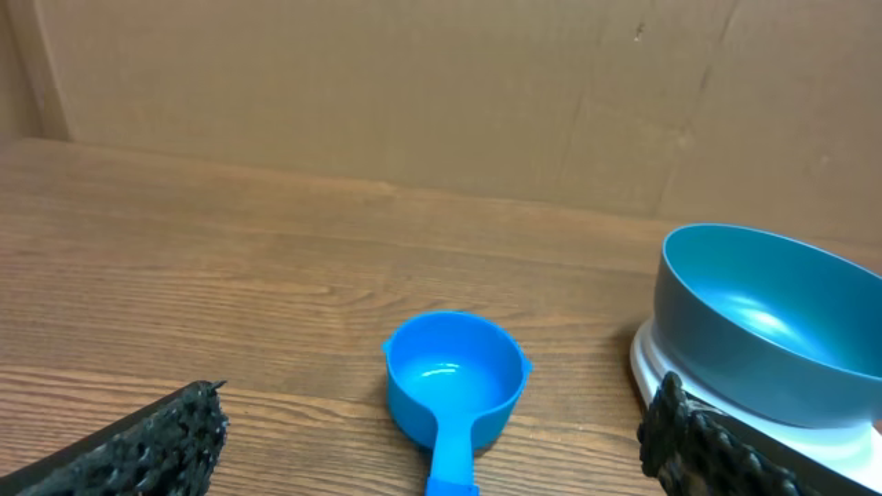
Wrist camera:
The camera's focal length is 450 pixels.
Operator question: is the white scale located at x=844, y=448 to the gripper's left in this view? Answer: no
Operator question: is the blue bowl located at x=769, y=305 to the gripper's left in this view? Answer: no
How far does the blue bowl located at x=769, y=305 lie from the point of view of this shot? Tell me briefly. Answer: Roughly 36.0 centimeters.
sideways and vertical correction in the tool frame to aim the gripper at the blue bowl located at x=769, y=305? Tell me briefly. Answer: It's 26.6 centimeters right and 12.7 centimeters down.
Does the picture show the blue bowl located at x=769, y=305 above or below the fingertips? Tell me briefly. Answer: In the picture, the blue bowl located at x=769, y=305 is above the fingertips.
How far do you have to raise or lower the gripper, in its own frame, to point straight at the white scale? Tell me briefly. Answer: Offset is 15.4 centimeters down.
